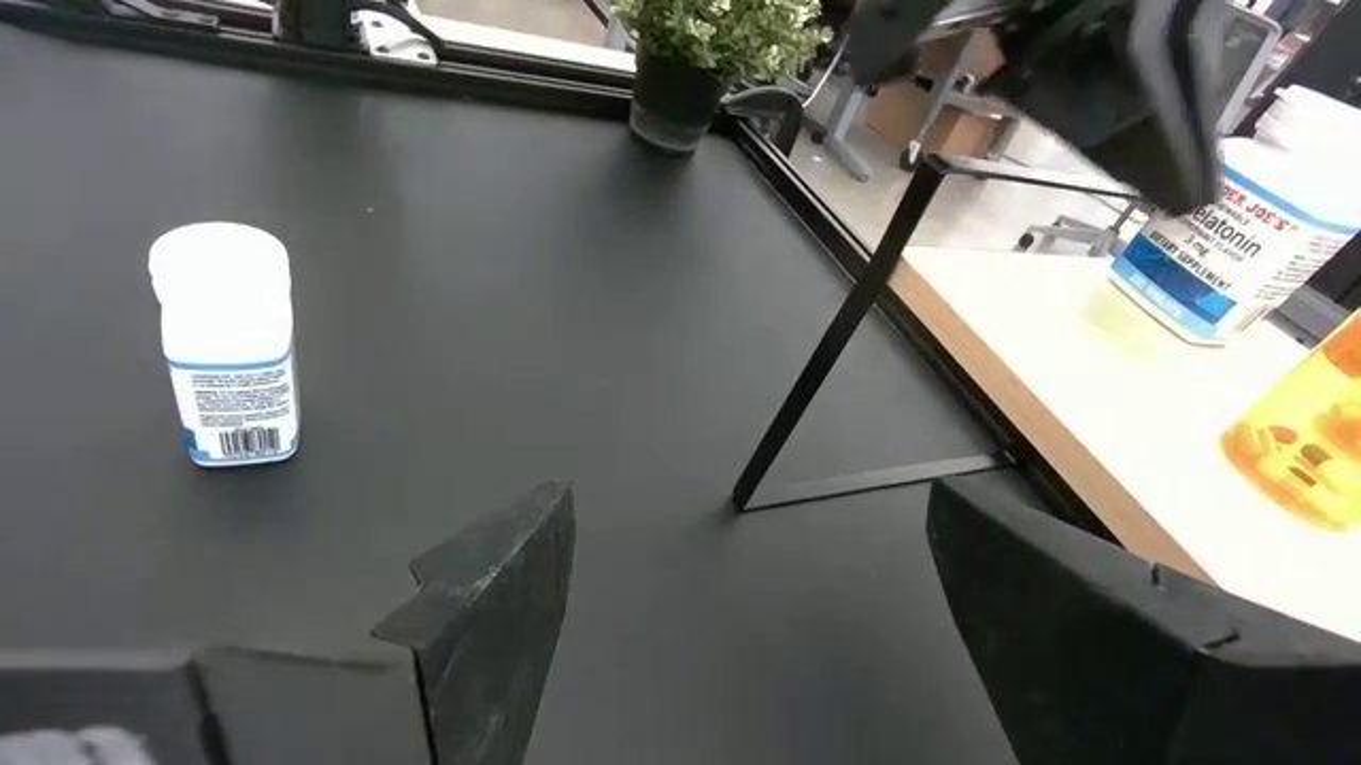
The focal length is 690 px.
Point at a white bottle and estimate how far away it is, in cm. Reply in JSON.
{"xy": [220, 262], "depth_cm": 22.5}
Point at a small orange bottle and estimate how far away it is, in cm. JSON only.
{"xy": [1291, 443], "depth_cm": 19.1}
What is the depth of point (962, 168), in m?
0.222
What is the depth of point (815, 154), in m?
3.252
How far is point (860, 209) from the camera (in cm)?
293.1
